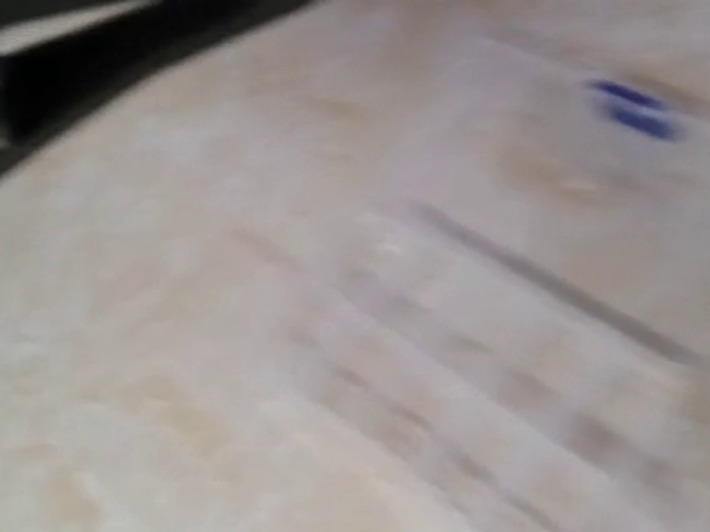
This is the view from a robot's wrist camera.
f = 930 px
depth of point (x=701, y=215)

roughly 0.270 m

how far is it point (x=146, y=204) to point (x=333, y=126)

roughly 0.089 m

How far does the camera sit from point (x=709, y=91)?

roughly 0.289 m

